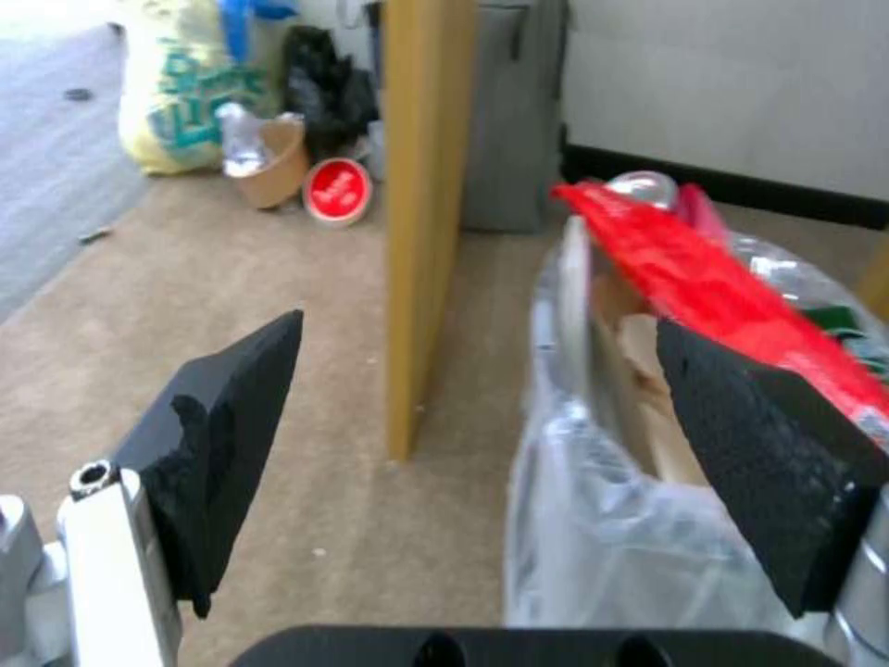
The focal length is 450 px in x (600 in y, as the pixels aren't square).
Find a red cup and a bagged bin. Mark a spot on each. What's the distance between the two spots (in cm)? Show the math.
Red cup: pixel (338, 191), depth ≈ 91.8 cm
Bagged bin: pixel (594, 537), depth ≈ 24.2 cm
Offset across the image ≈ 41.9 cm
Depth offset = 91.8 - 24.2 = 67.6 cm
Straight-line distance = √(offset across the image² + depth offset²) = √(41.9² + 67.6²) = 79.5 cm
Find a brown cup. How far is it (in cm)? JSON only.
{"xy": [274, 170], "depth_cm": 89.0}
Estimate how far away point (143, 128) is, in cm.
90.3
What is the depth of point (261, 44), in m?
0.849
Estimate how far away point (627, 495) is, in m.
0.232
